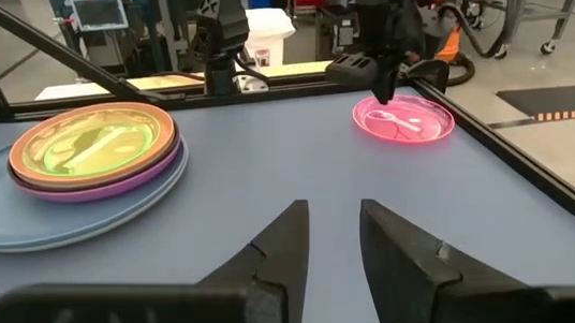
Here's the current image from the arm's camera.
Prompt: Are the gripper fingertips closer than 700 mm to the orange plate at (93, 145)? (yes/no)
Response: Yes

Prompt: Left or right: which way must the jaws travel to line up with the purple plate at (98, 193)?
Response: left

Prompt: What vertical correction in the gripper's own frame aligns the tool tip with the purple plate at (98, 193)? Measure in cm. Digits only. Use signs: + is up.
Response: -11.5

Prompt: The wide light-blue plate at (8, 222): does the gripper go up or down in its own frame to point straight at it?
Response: down

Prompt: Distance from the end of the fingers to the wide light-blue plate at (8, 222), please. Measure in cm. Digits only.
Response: 40.1

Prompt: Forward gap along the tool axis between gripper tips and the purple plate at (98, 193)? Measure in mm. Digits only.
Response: 233

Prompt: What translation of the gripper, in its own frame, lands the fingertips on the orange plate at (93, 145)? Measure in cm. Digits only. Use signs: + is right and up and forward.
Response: [-27.0, -8.7, 31.1]

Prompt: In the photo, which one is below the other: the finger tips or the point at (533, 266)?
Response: The point at (533, 266)

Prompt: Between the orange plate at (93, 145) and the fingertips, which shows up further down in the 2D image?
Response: The fingertips

